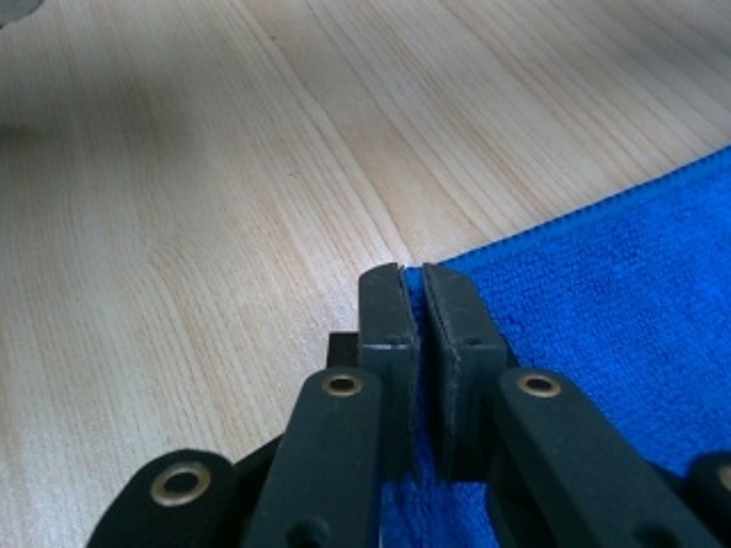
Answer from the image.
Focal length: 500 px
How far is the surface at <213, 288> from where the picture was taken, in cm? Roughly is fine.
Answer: It's 14cm away.
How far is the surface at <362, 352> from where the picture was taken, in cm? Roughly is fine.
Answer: It's 8cm away.
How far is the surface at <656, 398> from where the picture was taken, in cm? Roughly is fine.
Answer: It's 11cm away.
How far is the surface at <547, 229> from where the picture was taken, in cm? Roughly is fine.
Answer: It's 13cm away.
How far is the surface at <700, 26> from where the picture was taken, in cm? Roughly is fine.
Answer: It's 19cm away.
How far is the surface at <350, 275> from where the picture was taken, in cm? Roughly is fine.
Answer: It's 14cm away.
